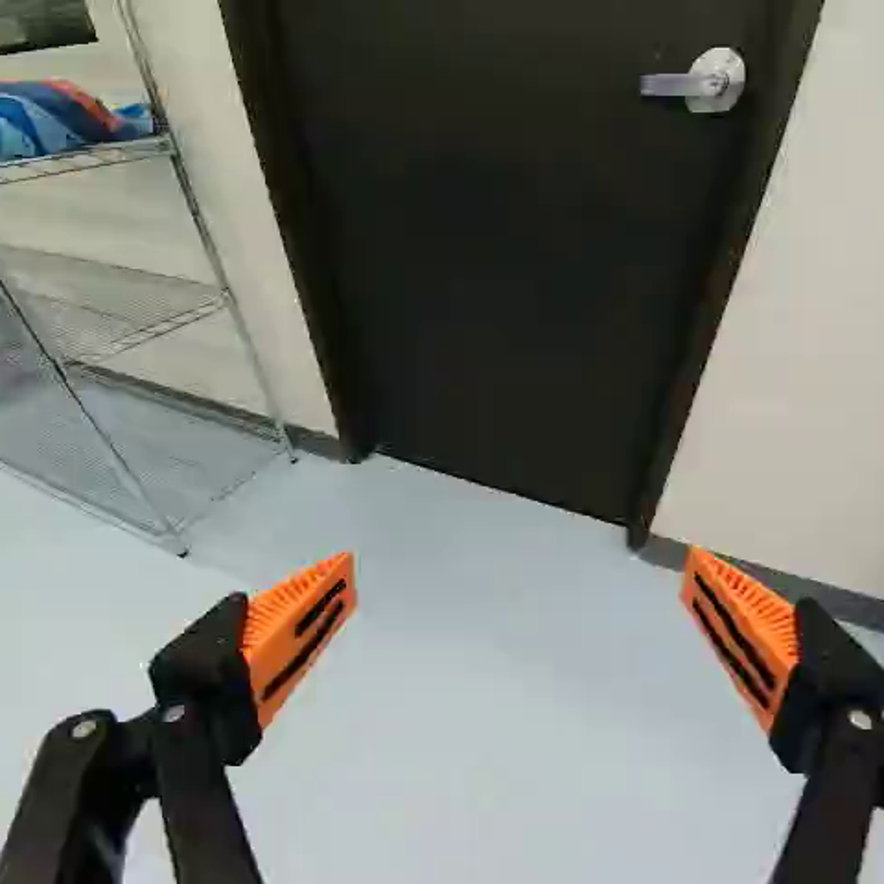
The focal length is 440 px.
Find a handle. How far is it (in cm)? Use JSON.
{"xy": [697, 80], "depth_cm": 59.7}
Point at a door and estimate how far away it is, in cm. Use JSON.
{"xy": [494, 240], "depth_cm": 90.6}
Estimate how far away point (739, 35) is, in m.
0.601
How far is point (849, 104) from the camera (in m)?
0.552
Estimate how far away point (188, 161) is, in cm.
100.7
